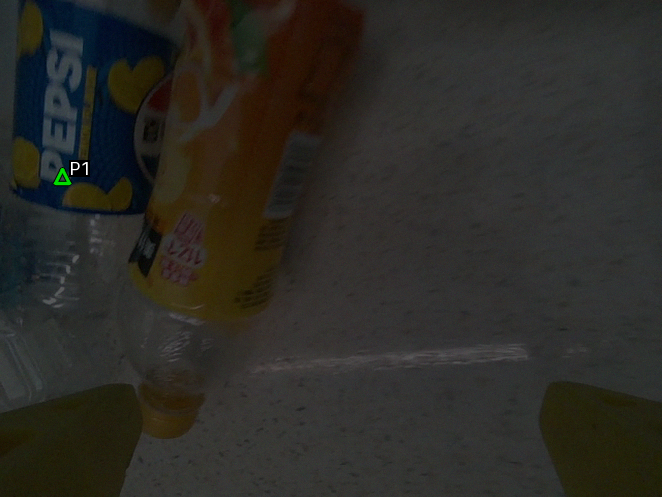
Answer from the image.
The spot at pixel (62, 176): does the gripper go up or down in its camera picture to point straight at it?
Up
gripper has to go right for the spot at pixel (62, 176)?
No
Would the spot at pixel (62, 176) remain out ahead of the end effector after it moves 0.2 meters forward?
No
